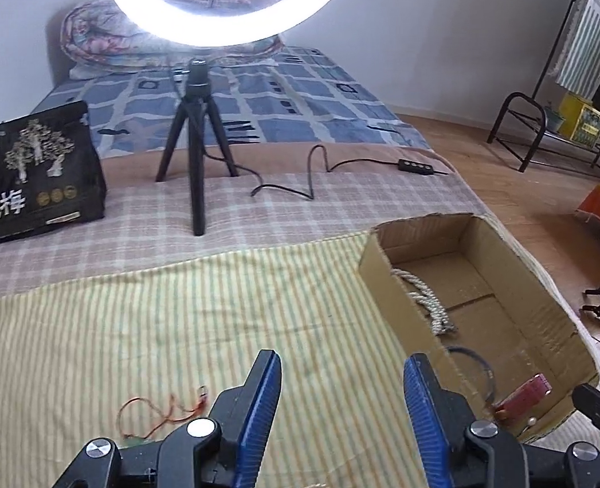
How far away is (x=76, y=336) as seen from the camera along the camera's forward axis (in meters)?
0.28

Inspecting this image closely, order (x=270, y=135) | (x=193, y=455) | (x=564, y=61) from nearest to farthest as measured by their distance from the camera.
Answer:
(x=193, y=455) < (x=270, y=135) < (x=564, y=61)

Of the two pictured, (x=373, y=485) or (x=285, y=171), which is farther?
(x=285, y=171)

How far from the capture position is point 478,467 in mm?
58

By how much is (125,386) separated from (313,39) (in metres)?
1.62

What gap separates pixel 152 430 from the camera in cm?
23.2

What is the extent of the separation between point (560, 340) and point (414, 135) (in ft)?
1.99

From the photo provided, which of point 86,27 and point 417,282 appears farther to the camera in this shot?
point 86,27

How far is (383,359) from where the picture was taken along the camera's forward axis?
0.31 meters

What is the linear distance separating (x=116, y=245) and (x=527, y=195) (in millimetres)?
1637

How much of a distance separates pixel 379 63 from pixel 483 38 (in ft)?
2.16

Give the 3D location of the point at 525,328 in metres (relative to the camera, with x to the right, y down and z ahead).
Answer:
(0.262, 0.095, 0.343)

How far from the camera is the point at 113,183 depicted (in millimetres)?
462

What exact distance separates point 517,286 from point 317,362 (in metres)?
0.25

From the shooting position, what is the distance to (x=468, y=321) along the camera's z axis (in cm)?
35.4

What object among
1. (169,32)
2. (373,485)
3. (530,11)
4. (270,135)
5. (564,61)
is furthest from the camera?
(530,11)

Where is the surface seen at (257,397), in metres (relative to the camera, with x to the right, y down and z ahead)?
(-0.013, 0.043, 0.093)

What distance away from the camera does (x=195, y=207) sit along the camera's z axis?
0.41m

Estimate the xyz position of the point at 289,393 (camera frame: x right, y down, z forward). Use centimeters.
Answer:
(-1.1, 12.4, 27.5)

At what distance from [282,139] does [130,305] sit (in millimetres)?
440

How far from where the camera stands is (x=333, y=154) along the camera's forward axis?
0.60 meters

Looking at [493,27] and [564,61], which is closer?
[564,61]

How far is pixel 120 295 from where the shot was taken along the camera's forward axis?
323mm
